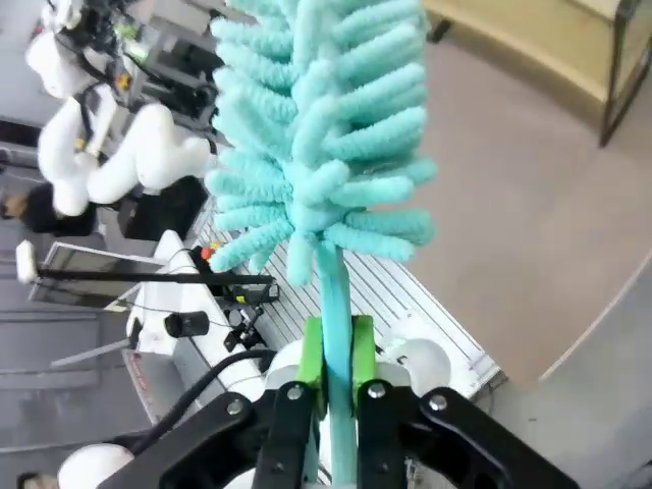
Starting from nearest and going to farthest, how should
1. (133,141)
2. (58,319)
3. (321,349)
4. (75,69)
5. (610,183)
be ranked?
(321,349), (610,183), (75,69), (133,141), (58,319)

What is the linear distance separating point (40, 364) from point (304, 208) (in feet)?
12.330

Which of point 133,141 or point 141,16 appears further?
point 141,16

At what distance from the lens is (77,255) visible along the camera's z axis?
2.828 ft

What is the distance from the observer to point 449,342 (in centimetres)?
76.2

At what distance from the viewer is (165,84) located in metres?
2.175

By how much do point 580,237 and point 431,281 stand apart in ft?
0.918

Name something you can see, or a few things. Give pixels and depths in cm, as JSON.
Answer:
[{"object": "teal duster", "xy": [326, 132], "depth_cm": 9.5}]

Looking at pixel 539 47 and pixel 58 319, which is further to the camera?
pixel 58 319

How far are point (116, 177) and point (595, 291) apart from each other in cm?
115.3

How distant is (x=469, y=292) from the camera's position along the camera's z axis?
60.9 cm

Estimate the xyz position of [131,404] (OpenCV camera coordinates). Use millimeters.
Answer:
(-1847, 1463, 2968)

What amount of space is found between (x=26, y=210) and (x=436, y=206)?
9.095ft

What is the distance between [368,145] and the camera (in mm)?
96

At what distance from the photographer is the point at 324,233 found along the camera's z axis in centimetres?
10.8

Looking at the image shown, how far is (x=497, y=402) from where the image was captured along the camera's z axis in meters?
1.296

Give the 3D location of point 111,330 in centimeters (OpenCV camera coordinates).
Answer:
(-227.3, 83.9, 340.1)

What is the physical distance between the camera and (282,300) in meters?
1.056
